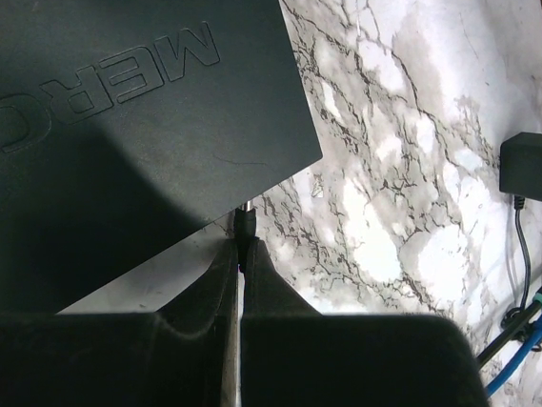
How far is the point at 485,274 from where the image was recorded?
0.874 feet

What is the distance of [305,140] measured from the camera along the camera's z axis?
128mm

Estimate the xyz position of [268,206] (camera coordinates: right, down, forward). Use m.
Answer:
(-0.001, 0.001, 0.158)

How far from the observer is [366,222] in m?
0.191

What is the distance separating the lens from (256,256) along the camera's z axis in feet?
0.399

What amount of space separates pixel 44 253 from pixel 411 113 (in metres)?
0.168

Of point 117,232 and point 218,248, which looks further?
point 218,248

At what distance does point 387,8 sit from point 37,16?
5.42 inches

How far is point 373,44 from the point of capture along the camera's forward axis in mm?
163

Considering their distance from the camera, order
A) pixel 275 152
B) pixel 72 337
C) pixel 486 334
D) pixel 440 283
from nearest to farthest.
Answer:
pixel 72 337, pixel 275 152, pixel 440 283, pixel 486 334

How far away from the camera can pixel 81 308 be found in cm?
13.0

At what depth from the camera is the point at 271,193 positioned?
0.157m

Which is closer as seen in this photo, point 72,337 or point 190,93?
point 72,337

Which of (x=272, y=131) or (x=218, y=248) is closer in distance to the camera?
(x=272, y=131)

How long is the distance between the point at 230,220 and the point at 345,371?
12.2 cm

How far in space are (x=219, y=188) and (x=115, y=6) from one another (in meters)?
0.056

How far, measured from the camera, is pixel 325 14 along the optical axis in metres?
0.147

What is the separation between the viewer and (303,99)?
12.3 centimetres

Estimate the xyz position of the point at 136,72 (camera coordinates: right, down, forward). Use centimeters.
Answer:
(-3.5, -3.4, 9.5)

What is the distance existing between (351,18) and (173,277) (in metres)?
0.127

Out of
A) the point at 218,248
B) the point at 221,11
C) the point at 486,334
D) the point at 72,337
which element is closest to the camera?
the point at 72,337

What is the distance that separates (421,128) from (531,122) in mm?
106

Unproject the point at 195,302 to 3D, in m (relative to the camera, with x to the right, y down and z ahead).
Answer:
(-0.017, 0.022, 0.085)
